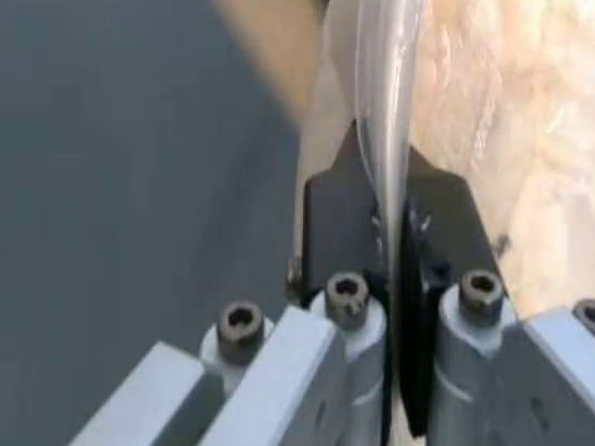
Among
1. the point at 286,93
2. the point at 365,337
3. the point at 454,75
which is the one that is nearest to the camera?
the point at 365,337

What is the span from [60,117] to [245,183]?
0.110 meters

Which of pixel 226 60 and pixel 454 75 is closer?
pixel 454 75

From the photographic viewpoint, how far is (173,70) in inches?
12.09

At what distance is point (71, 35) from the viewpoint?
26.7cm

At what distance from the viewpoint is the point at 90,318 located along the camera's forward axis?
0.246 m

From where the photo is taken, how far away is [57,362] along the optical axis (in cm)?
23.3

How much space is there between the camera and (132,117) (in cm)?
28.2

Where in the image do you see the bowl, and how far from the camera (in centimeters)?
[527,21], 16.6 centimeters

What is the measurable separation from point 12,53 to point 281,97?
17.1 cm

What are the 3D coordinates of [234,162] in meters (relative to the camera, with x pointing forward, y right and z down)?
(0.325, -0.037, -0.028)

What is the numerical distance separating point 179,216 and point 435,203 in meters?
0.198

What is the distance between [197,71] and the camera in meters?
0.320

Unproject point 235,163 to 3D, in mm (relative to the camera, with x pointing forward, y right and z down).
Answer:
(325, -37, -28)

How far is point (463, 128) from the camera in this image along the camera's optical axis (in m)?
0.166

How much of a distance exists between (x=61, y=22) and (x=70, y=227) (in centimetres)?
7.9

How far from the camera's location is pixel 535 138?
0.167 meters

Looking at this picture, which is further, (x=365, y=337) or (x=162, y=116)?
(x=162, y=116)
